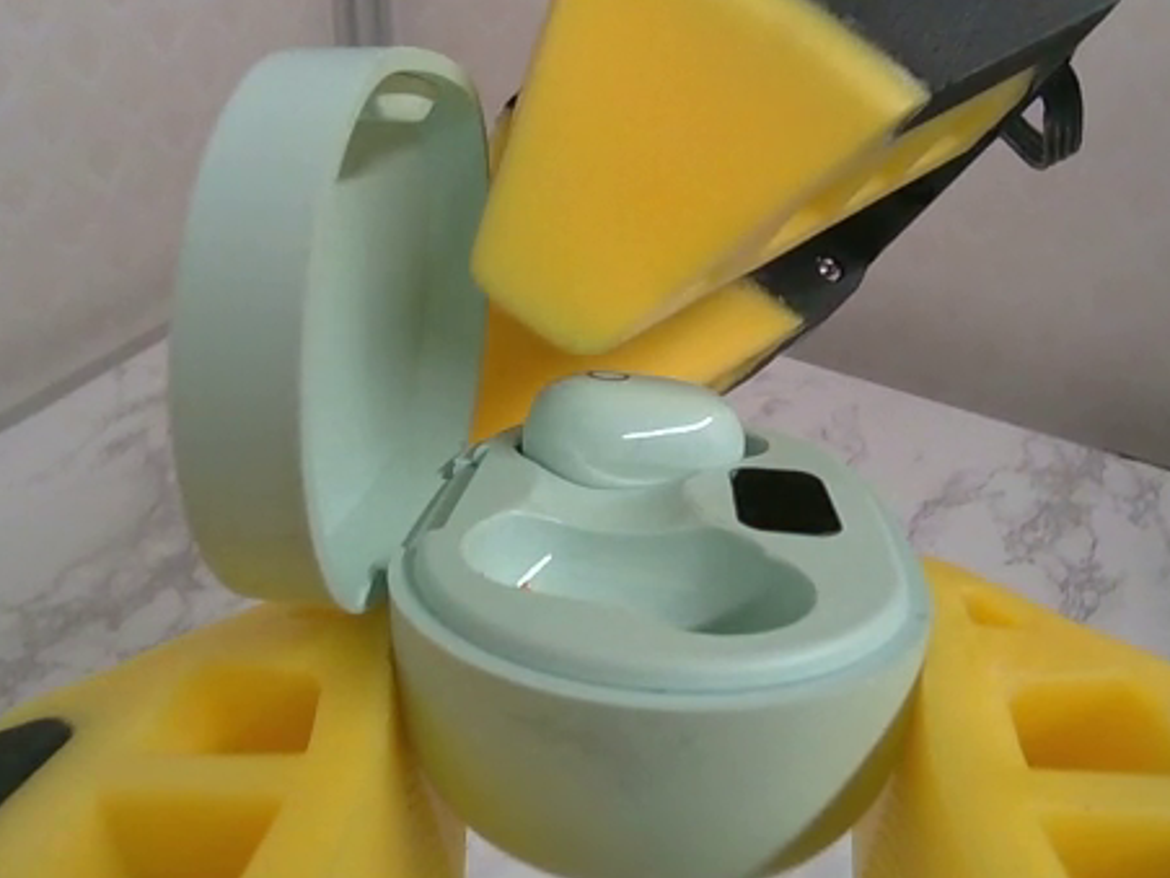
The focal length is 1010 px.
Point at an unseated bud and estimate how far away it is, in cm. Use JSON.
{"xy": [635, 433], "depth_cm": 9.0}
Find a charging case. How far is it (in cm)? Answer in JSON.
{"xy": [651, 729], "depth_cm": 5.6}
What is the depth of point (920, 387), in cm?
78.5
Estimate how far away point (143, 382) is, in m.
0.650
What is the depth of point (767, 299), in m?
0.154
